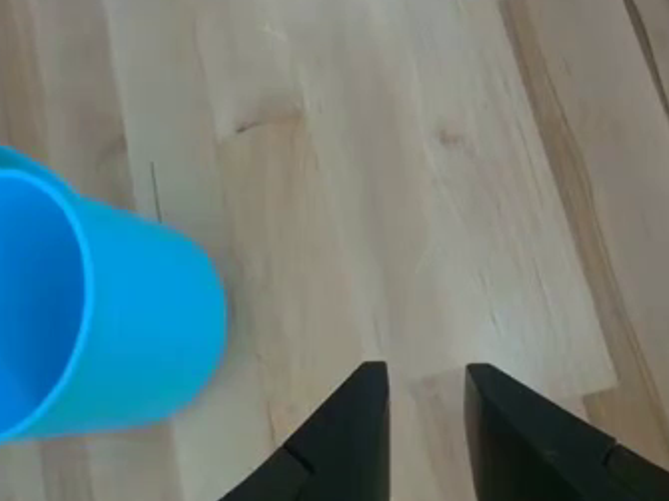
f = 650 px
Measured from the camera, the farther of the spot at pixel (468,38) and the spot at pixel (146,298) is the spot at pixel (468,38).
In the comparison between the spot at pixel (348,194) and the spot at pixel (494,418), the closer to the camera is the spot at pixel (494,418).
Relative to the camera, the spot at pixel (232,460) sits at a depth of 26.2 centimetres.
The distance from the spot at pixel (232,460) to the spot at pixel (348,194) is 11.7 centimetres.
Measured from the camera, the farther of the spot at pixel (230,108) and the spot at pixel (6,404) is the spot at pixel (230,108).
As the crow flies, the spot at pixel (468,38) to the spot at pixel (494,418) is 20.3 centimetres.
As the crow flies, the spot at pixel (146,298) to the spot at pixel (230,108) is 11.3 centimetres.
